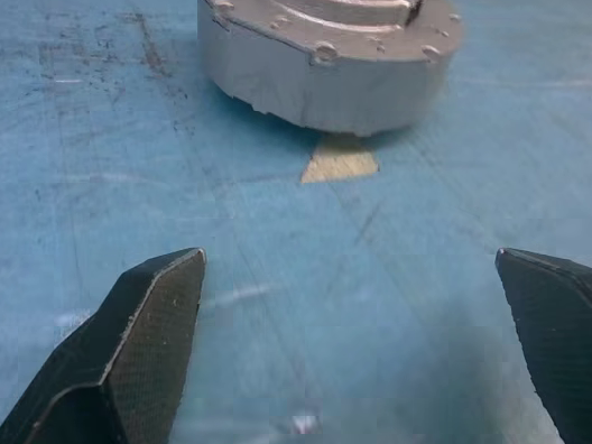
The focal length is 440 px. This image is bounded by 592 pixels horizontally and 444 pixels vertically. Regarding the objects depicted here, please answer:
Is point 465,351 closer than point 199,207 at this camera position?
Yes

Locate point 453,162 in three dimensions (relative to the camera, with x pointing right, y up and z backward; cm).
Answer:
(5.7, 2.1, -15.8)

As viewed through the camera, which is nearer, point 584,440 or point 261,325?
point 584,440

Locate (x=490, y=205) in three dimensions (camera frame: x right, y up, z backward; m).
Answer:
(0.064, 0.005, -0.144)

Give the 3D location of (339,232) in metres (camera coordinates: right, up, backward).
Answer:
(0.012, -0.003, -0.126)

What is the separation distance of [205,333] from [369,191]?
70 millimetres

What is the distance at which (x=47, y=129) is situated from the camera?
5.63 inches

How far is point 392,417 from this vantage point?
91mm

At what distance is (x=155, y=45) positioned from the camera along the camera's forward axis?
0.188 metres

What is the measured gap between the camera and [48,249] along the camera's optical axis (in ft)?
0.364

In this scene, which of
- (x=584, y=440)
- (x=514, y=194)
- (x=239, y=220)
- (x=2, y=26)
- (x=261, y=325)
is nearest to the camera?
(x=584, y=440)

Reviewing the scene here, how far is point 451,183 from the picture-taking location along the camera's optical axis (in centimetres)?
14.9

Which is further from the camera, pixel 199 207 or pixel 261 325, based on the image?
pixel 199 207

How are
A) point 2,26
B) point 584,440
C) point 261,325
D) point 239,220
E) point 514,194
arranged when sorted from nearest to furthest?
point 584,440, point 261,325, point 239,220, point 514,194, point 2,26

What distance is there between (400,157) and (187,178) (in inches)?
2.87

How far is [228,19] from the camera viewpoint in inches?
5.22

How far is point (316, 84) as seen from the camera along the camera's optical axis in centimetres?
13.4

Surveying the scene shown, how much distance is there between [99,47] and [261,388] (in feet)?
0.514

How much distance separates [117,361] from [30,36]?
17.1 cm

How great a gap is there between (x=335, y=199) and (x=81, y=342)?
8.7 centimetres

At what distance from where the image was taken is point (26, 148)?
13.6 cm

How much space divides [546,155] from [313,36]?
105mm

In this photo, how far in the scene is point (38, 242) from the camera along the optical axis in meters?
0.112
